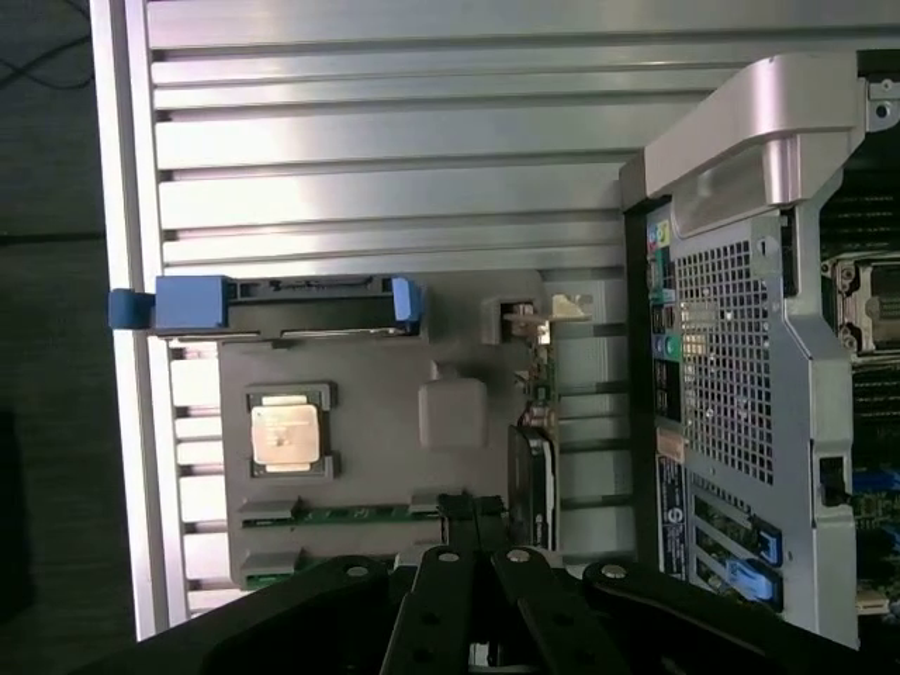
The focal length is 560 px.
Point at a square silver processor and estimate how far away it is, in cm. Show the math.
Location: (286, 436)
Edges: (284, 397), (287, 472)
Apparent size = √((287 − 284)² + (472 − 397)²) = 75 px
Actual size ≈ 4.9 cm
Depth = focal length × actual size ÷ apparent size = 560 × 4.9 ÷ 75 = 36.6 cm
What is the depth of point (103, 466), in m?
1.23
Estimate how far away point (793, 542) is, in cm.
22.9
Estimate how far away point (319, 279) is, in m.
0.22
